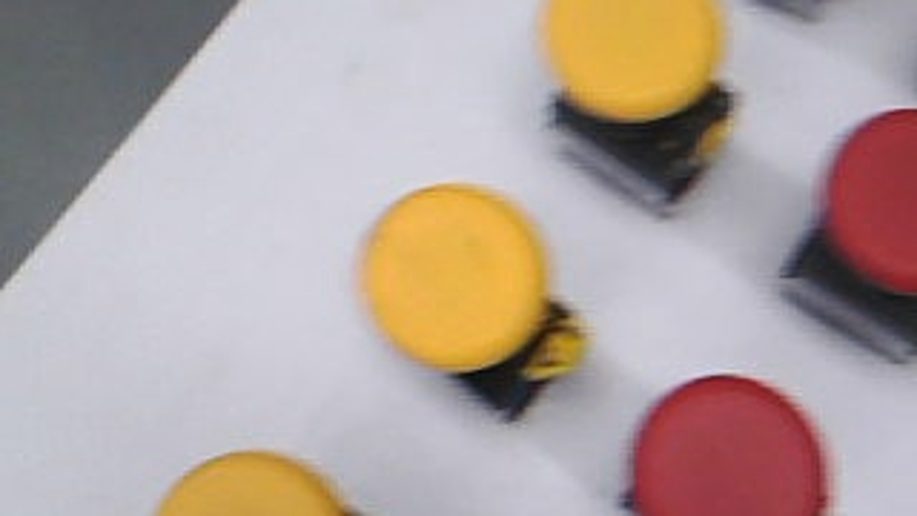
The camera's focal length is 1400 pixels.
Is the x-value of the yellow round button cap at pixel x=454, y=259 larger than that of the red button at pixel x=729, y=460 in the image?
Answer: No
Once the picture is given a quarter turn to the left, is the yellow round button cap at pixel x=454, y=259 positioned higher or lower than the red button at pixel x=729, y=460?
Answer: Lower
